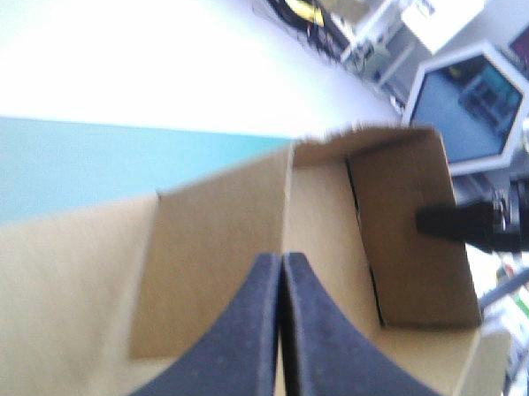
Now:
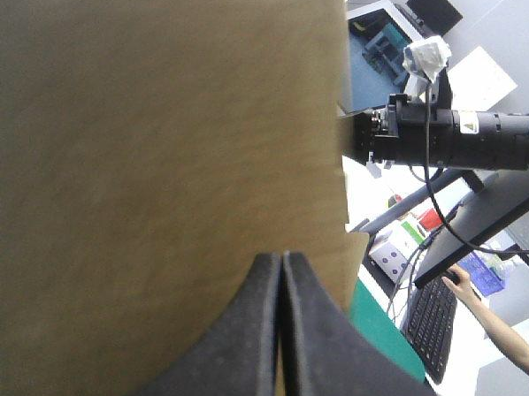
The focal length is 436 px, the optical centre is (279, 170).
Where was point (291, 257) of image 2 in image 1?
on the gripper
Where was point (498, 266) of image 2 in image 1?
out of view
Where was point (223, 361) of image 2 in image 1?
on the gripper
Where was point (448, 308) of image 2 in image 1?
out of view
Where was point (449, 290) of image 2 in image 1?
out of view
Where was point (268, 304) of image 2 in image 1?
on the gripper
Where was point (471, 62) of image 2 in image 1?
out of view
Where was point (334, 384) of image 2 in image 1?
on the gripper
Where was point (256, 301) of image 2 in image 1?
on the gripper
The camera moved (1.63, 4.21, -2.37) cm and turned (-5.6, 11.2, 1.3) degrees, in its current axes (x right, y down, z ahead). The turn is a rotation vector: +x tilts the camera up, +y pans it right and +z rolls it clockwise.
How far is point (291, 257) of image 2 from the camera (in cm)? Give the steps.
Same point in image 1: it moves with the camera, so can't triangulate
Estimated depth: about 11.2 cm
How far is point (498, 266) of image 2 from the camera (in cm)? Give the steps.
Same point in image 1: out of view, so can't triangulate
Estimated depth: about 139.1 cm
